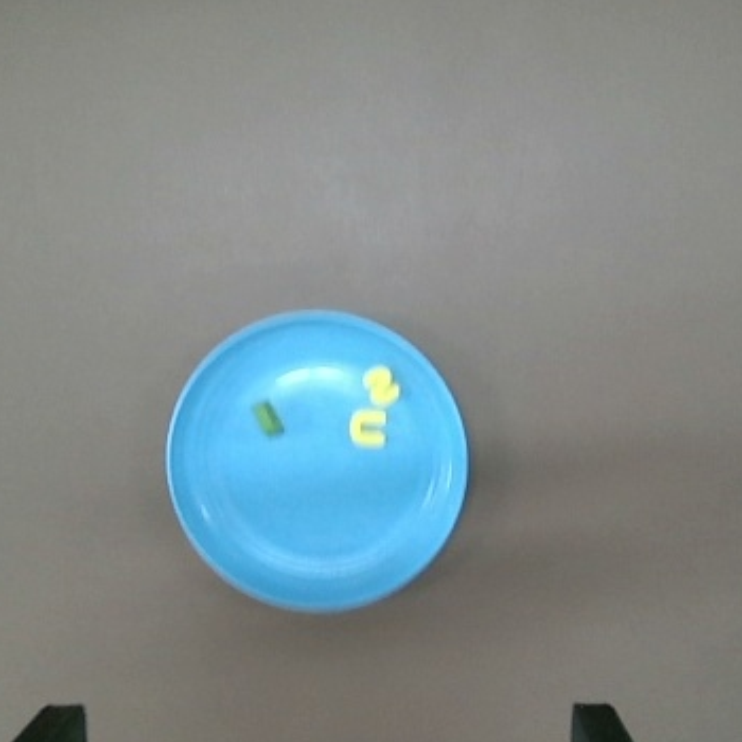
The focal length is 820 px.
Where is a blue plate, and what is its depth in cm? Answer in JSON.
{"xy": [319, 439], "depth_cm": 55.2}
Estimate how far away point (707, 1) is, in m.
0.520
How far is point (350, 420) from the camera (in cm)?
54.9
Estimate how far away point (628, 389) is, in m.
0.552
